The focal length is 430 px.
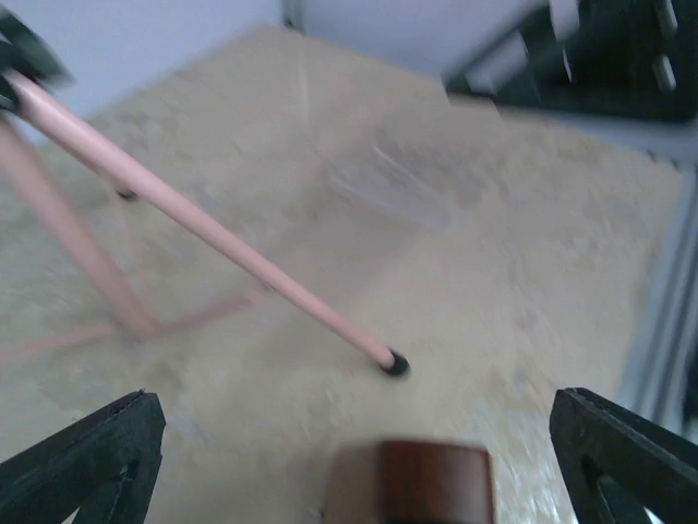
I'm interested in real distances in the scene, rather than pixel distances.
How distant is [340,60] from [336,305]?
46.0cm

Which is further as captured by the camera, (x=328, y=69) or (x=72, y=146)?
(x=328, y=69)

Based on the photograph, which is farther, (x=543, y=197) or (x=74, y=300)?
(x=543, y=197)

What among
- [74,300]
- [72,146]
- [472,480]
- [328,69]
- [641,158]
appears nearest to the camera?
[472,480]

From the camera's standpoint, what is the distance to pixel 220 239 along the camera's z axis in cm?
23.7

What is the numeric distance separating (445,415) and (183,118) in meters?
0.505

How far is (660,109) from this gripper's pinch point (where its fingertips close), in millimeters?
176

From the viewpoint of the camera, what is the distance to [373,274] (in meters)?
0.428

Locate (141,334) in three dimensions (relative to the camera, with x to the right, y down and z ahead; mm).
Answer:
(-164, 56, 331)

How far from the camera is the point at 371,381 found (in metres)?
0.360

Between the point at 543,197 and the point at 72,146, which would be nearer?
the point at 72,146

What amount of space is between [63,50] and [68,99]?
60mm

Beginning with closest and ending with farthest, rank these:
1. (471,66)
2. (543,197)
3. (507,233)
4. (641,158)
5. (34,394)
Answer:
(471,66)
(34,394)
(507,233)
(543,197)
(641,158)

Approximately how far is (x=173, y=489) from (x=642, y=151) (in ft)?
2.227

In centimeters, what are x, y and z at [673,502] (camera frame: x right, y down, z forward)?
(4.6, 3.4, 6.0)

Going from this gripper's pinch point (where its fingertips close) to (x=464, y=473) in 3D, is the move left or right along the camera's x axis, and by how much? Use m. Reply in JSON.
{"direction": "right", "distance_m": 0.035}

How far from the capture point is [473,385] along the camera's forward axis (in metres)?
0.358

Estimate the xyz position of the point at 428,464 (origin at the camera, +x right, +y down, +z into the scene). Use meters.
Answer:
(0.025, 0.065, 0.137)

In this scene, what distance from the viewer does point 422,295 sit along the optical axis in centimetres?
41.3

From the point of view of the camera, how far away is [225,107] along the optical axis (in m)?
0.600

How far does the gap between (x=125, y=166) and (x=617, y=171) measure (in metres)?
0.553

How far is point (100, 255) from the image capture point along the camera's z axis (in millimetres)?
266

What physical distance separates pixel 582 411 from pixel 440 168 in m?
0.472

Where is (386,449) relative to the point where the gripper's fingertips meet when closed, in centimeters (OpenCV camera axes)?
(1.1, 2.8, 4.6)

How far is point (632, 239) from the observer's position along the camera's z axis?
1.511 ft

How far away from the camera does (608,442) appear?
0.243 ft

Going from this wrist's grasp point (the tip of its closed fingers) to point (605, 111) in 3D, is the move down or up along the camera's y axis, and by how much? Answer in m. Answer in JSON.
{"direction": "up", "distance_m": 0.097}
